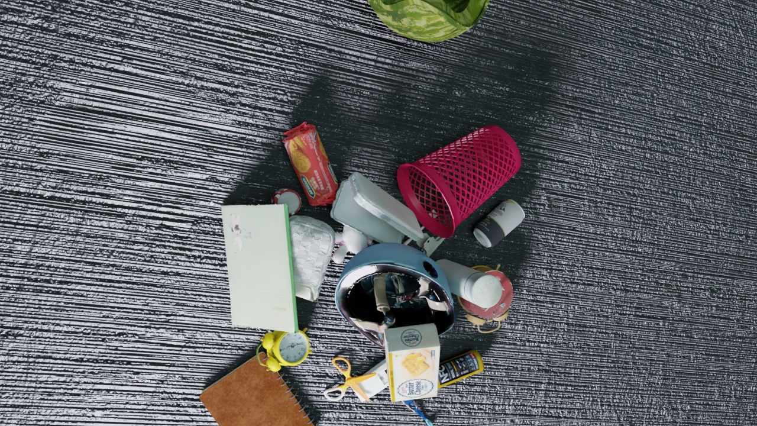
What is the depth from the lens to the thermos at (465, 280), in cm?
115.5
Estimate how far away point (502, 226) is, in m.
1.230
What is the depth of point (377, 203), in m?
1.105
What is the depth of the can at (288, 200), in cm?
111.0
